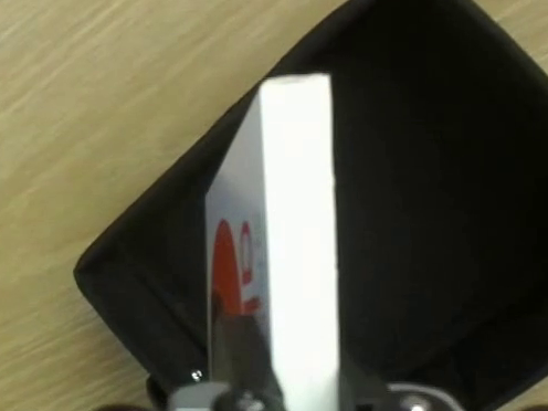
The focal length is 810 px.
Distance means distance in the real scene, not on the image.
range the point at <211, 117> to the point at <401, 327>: 12 centimetres.
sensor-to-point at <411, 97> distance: 35 centimetres.
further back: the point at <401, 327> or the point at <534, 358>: The point at <401, 327>.
